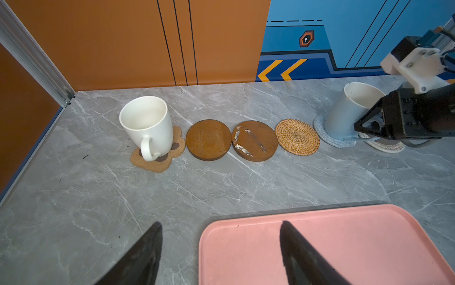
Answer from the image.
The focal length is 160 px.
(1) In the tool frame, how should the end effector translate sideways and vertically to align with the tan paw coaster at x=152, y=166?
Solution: left by 14.3 cm, then down by 11.1 cm
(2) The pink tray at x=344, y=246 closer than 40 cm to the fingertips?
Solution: yes
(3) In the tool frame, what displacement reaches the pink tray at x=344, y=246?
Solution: right by 20.6 cm, then down by 17.8 cm, then forward by 9.8 cm
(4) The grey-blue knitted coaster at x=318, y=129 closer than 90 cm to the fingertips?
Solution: yes
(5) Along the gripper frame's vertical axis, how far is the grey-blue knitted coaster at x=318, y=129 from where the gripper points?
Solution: down by 7.3 cm
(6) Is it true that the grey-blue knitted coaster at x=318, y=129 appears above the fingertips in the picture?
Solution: yes
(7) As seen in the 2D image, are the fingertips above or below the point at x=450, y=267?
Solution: above
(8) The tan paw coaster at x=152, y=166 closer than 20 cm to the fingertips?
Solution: no
